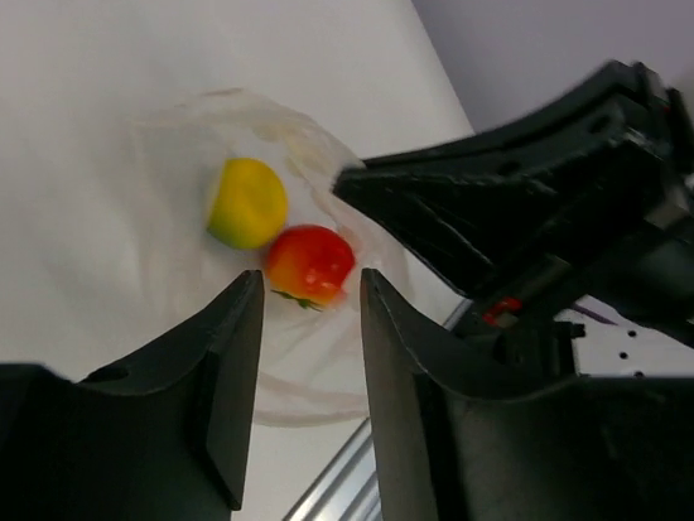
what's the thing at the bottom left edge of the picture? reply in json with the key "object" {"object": "gripper finger"}
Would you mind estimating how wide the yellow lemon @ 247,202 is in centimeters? about 6.1 centimetres
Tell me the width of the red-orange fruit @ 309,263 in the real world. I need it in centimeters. about 7.3 centimetres
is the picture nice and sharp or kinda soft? it's kinda soft and a bit blurry overall.
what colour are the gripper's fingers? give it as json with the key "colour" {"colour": "black"}
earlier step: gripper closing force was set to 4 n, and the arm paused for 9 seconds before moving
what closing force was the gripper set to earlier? the gripper closing force was set to 4 n.
